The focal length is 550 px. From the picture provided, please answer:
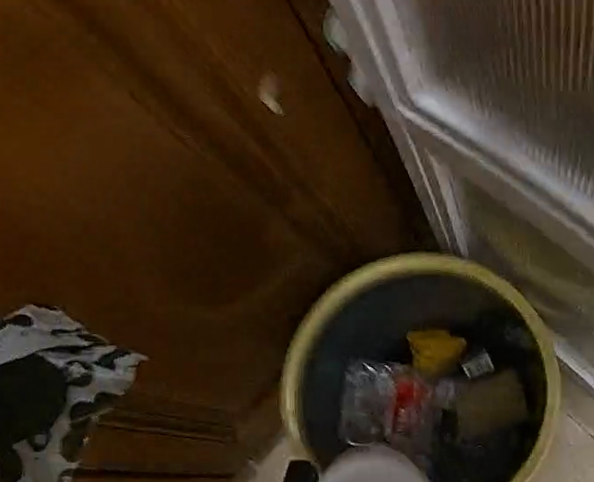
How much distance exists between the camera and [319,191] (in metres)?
0.428

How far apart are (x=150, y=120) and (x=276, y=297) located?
23.4 centimetres

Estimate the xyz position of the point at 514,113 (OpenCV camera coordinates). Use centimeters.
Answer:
(10.0, -6.3, 24.0)

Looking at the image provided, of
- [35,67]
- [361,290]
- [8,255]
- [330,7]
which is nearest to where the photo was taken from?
[35,67]

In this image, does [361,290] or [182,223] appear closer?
[182,223]

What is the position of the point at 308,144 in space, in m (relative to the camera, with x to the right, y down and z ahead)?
(0.007, -0.069, 0.384)

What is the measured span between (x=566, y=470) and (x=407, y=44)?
0.533 metres

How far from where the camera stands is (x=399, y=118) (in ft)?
1.050

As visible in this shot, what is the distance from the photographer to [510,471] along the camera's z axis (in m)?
0.432

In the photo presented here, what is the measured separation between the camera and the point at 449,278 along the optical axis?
0.476 m

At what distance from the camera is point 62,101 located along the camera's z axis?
0.798 feet

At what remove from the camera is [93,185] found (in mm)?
284

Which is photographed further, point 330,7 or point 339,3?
point 330,7

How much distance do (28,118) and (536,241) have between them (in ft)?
0.999

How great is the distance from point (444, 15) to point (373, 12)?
0.035 metres

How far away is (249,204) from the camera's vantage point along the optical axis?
1.265 ft

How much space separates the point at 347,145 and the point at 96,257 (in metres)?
0.200

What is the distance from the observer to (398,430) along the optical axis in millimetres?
541

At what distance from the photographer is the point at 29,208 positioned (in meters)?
0.262

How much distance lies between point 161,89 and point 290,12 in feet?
0.284

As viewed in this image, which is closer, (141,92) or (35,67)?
(35,67)

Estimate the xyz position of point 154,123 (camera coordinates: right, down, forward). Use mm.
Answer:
(-79, -66, 292)

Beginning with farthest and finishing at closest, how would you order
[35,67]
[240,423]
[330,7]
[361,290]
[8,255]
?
[240,423]
[361,290]
[330,7]
[8,255]
[35,67]
